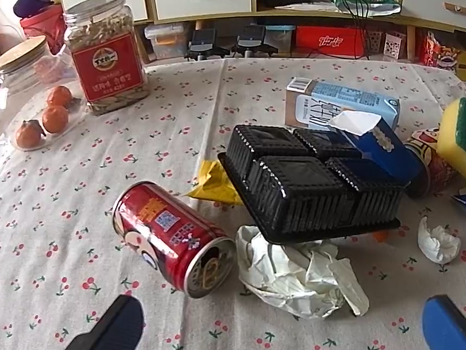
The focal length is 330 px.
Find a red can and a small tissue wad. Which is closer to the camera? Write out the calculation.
Red can: at (171, 238), depth ≈ 20.2 cm
Small tissue wad: at (439, 241), depth ≈ 24.8 cm
Comparison: 20.2 < 24.8
Answer: red can
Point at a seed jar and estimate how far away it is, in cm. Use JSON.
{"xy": [106, 54], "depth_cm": 34.3}
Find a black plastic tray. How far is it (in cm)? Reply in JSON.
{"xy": [312, 184], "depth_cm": 20.3}
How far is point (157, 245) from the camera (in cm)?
20.3
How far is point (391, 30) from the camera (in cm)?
119.6
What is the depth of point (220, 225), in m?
0.275
